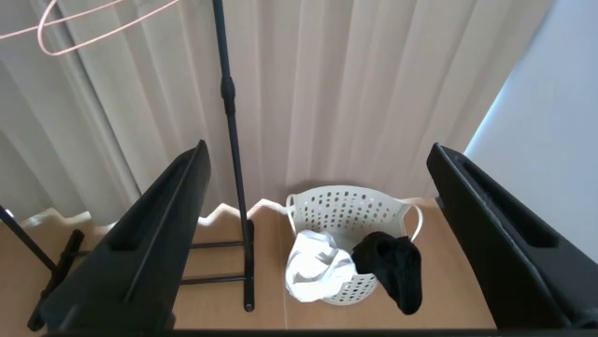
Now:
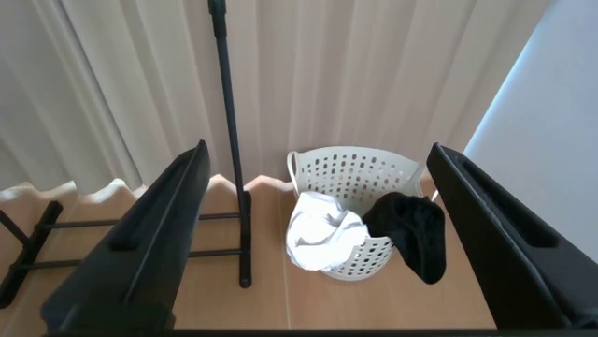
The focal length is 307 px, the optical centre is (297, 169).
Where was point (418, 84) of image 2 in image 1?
[403, 128]
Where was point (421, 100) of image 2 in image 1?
[407, 141]
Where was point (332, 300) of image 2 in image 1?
[325, 323]
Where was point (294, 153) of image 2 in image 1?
[293, 196]
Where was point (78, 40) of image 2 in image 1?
[105, 102]
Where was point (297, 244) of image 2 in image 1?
[294, 280]
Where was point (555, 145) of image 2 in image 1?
[522, 188]
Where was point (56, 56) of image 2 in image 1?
[84, 112]
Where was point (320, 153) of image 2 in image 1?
[316, 192]
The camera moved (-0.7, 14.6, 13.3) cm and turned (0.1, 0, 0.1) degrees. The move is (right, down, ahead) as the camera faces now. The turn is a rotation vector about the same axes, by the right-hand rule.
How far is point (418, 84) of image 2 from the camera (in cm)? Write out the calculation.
In image 1: (403, 128)
Lens distortion: small
With the camera's turn undone = (403, 128) rotated by (-0.1, 0, -0.1) degrees = (403, 128)
Parallax in y = 128 - 84 = 44 px
Pixels from centre = 128 - 169 = -41 px
Depth = (focal length * move down - pixels from centre * move ahead) / parallax = (307 * 14.6 - (-41) * 13.3) / 44 = (4482.2 - (-545.3)) / 44 = 5027.5 / 44 = 114.3 cm
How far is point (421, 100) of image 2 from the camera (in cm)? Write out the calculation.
In image 1: (407, 141)
Lens distortion: small
With the camera's turn undone = (407, 141) rotated by (-0.1, 0, -0.1) degrees = (407, 141)
Parallax in y = 141 - 100 = 41 px
Pixels from centre = 141 - 169 = -28 px
Depth = (focal length * move down - pixels from centre * move ahead) / parallax = (307 * 14.6 - (-28) * 13.3) / 41 = (4482.2 - (-372.4)) / 41 = 4854.6 / 41 = 118.4 cm
